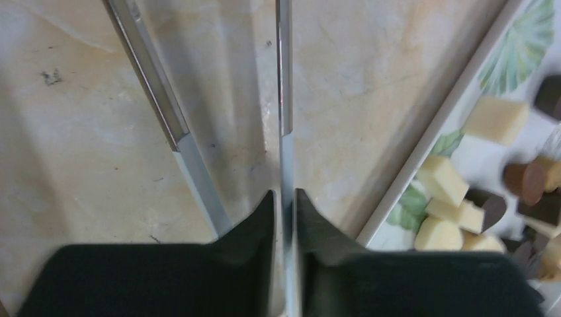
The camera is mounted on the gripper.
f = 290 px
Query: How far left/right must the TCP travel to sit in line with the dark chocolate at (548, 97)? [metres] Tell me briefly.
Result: Looks like 0.179 m right.
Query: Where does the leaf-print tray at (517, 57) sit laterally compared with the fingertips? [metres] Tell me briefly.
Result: 0.151 m right.
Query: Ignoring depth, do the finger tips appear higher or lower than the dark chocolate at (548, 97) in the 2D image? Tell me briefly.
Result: The finger tips are lower in the 2D image.
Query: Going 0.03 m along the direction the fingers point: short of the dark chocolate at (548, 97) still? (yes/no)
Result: Yes.
